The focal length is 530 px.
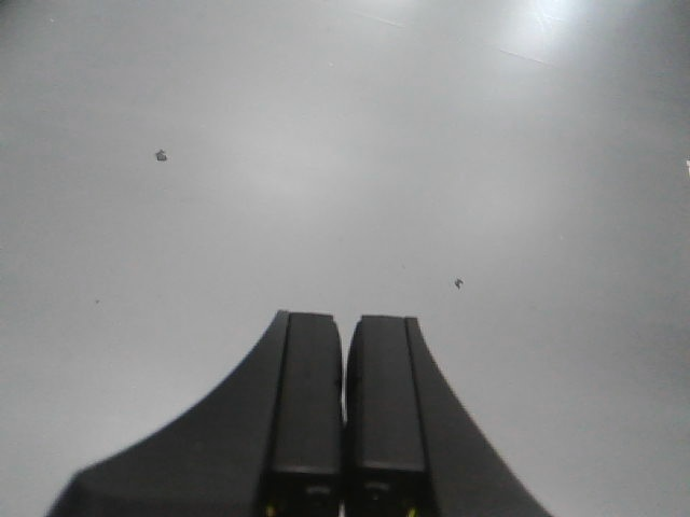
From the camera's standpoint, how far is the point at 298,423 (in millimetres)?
77

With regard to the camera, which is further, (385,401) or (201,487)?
(385,401)

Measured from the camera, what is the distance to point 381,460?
71mm

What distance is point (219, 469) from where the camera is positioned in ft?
0.200

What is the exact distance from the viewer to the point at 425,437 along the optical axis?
7.5 cm

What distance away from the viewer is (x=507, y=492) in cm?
6.3

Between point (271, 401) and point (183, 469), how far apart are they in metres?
0.021

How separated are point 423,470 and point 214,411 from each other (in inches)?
1.17

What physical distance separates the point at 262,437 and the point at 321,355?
0.084 feet

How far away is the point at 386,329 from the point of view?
102mm

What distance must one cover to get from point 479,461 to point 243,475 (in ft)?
0.102

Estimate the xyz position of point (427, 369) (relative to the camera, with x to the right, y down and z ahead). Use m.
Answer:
(0.017, 0.024, 0.093)

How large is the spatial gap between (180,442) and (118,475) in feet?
0.034

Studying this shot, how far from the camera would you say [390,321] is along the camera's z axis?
10.4 centimetres

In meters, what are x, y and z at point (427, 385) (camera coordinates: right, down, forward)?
(0.016, 0.025, 0.088)

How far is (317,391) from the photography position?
8.5 cm

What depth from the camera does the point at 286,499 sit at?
70 millimetres

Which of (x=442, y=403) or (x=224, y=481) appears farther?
(x=442, y=403)

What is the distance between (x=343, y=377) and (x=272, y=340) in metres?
0.015

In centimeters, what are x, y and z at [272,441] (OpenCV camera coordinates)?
(-0.8, 2.8, 7.1)
